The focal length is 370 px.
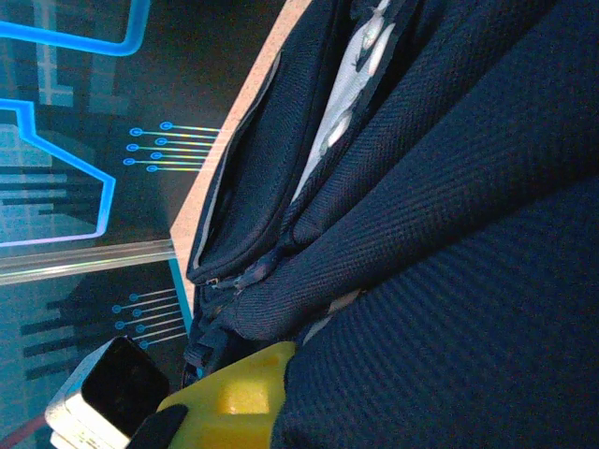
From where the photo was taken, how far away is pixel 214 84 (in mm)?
495

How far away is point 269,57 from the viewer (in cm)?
45.6

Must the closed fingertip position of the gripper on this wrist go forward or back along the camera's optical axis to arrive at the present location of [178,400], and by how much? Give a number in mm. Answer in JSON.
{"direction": "back", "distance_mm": 29}

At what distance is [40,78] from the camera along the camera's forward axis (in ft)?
1.32

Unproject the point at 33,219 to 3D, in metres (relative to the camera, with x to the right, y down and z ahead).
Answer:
(-0.468, -0.016, 0.633)

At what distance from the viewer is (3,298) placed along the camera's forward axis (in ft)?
2.33

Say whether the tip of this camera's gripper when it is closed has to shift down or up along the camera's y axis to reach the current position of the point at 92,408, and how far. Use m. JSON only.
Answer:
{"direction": "down", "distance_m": 0.046}

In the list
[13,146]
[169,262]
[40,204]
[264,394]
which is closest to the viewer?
[264,394]

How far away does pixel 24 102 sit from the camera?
0.42 m

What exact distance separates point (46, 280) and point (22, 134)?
41.6 centimetres

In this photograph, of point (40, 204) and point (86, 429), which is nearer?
point (86, 429)

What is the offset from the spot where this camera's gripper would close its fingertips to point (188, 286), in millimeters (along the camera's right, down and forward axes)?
(-242, 91, 691)

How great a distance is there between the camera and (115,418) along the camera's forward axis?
0.549ft

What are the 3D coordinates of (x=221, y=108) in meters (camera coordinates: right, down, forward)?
(-0.118, -0.178, 0.540)

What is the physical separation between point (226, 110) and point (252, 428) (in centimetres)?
54.4

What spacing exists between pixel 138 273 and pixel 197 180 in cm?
33.0

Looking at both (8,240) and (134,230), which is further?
(134,230)

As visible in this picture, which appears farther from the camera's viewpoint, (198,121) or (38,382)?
(38,382)

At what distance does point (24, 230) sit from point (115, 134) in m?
0.31

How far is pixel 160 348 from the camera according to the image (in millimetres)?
814

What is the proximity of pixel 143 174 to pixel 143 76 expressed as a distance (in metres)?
0.22

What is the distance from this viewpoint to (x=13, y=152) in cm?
48.5

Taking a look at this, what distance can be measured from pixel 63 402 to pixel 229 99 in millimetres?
454

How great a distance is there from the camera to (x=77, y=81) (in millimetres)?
421

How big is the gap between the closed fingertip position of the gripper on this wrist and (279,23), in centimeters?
43.8

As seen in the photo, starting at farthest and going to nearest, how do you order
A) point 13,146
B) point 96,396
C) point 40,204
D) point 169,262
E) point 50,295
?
point 169,262
point 50,295
point 40,204
point 13,146
point 96,396

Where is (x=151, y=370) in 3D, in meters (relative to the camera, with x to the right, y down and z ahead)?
(-0.081, 0.077, 0.197)
